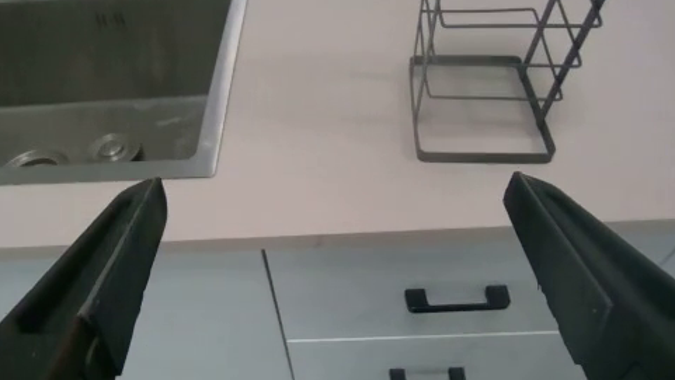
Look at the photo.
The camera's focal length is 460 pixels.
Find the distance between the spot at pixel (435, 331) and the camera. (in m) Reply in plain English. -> That's 0.532 meters.
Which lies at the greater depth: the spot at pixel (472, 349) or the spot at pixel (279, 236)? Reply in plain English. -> The spot at pixel (472, 349) is the more distant one.
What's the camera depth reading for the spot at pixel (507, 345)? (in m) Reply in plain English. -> I'd estimate 0.582 meters.
